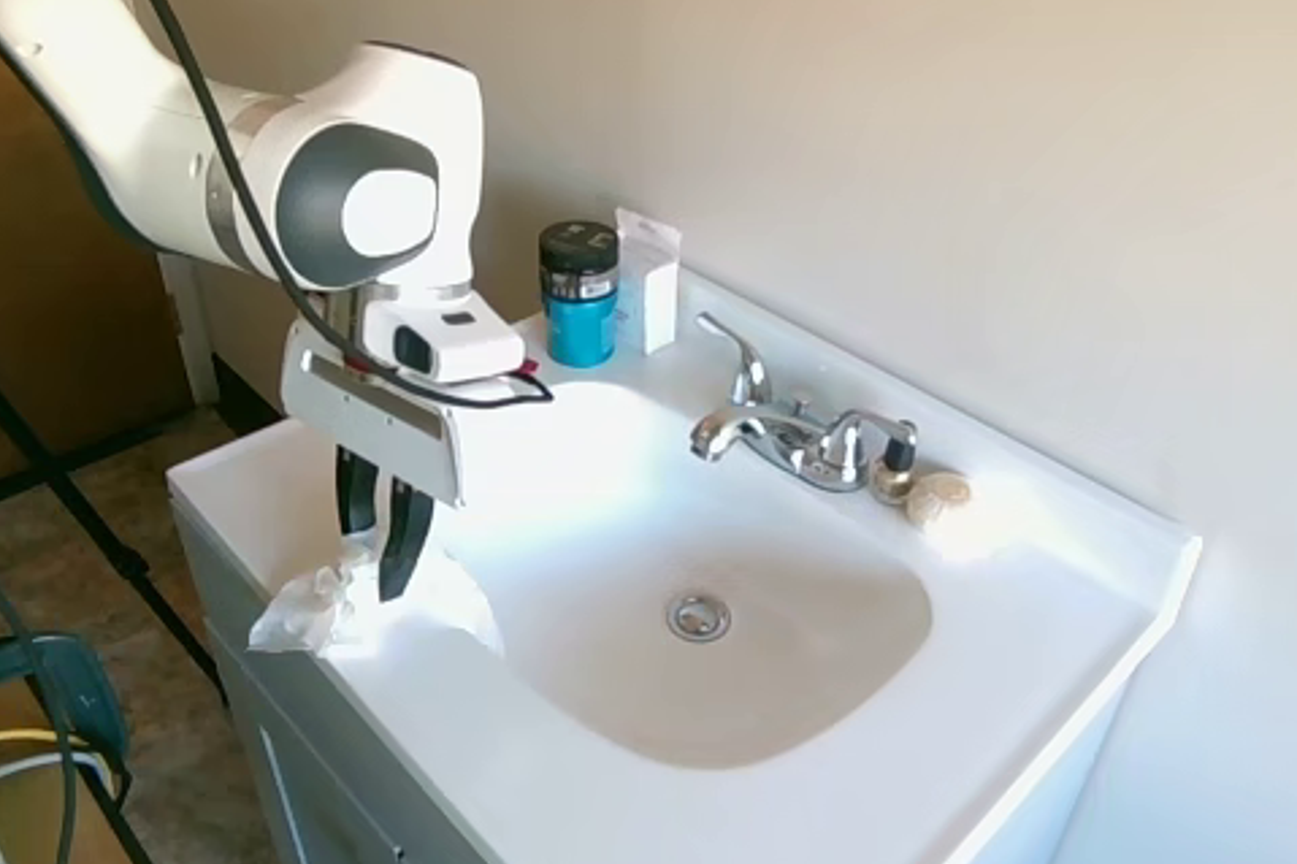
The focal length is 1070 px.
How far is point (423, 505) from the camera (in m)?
0.68
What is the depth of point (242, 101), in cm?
54.2
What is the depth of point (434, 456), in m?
0.63
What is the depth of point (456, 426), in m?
0.61
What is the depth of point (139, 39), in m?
0.54
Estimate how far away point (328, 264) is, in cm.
53.3
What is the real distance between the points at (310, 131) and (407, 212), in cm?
6.6
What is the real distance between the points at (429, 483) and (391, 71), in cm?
23.7
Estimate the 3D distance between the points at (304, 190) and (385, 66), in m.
0.10
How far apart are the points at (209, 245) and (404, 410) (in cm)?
15.4
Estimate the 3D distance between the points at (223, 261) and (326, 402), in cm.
16.0
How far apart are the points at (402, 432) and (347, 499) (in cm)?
9.5
